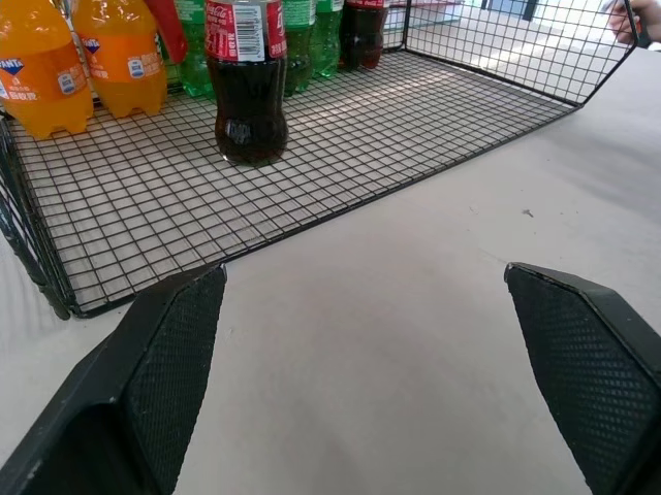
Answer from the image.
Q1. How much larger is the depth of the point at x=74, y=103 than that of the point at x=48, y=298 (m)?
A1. 0.129

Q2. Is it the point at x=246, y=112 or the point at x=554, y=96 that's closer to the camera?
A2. point at x=246, y=112

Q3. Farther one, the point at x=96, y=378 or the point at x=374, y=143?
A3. point at x=374, y=143

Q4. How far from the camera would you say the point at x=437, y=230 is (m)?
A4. 0.253

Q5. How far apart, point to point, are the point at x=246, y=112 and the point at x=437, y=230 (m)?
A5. 0.153

